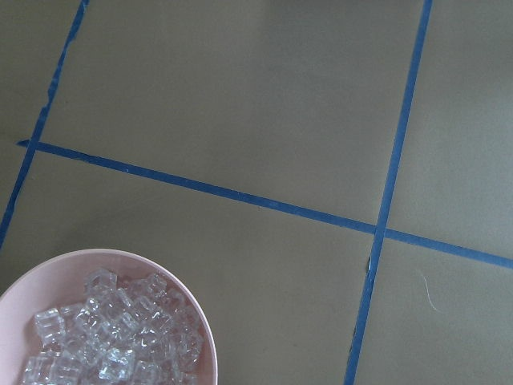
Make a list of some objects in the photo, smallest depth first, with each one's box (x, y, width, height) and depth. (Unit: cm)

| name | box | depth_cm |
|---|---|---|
| pink bowl | [0, 249, 217, 136] | 34.0 |
| clear plastic cube | [22, 355, 33, 29] | 34.4 |
| clear plastic cube | [99, 348, 36, 34] | 34.6 |
| clear plastic cube | [63, 326, 24, 31] | 34.9 |
| clear plastic cube | [34, 308, 31, 38] | 35.0 |
| clear plastic cube | [151, 334, 29, 31] | 35.1 |
| clear plastic cube | [110, 312, 30, 32] | 35.2 |
| clear plastic cube | [177, 330, 27, 42] | 35.2 |
| clear plastic cube | [75, 298, 28, 37] | 35.3 |
| clear plastic cube | [147, 307, 28, 27] | 35.5 |
| clear plastic cube | [59, 303, 24, 27] | 35.6 |
| clear plastic cube | [176, 306, 24, 24] | 35.6 |
| clear plastic cube | [131, 296, 26, 26] | 35.7 |
| clear plastic cube | [99, 289, 34, 31] | 35.8 |
| clear plastic cube | [146, 274, 21, 26] | 35.9 |
| clear plastic cube | [161, 289, 24, 25] | 35.9 |
| clear plastic cube | [84, 268, 33, 29] | 36.2 |

